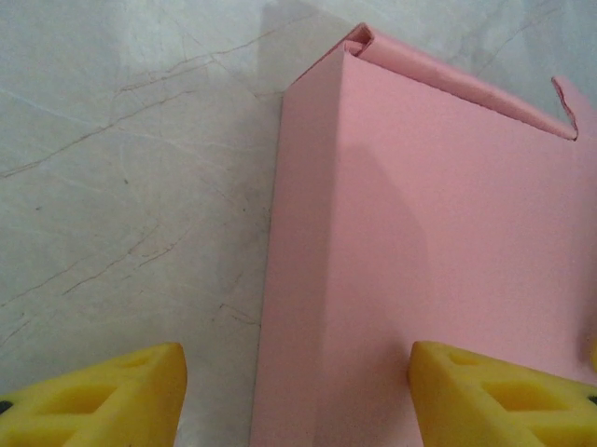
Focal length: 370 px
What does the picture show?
A pink cardboard box lies on a pale, veined, marble-like surface, with two yellow gripper fingers at the bottom of the view.
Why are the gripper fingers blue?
They aren't blue; they're yellow.
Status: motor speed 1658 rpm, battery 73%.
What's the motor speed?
1658 rpm
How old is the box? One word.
Unknown
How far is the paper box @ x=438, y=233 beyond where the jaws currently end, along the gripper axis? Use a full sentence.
Projected onto the approach axis, the distance from the fingertips to the paper box @ x=438, y=233 comes to 27 mm.
